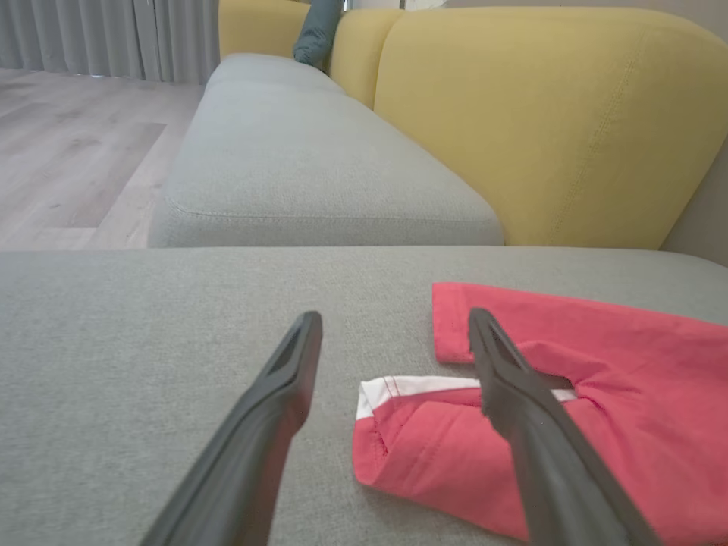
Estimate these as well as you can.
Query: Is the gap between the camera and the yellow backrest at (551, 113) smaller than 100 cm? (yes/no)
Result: yes
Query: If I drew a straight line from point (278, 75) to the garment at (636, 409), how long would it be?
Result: It's about 170.8 cm.
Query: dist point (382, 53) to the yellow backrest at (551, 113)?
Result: I get 100.6 cm.
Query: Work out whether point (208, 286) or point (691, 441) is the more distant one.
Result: Farther: point (208, 286)
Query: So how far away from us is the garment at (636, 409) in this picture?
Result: Roughly 18.4 cm from the viewpoint.
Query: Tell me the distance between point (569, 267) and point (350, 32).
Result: Somewhere around 181.4 cm.
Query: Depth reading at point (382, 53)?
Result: Around 139.9 cm.
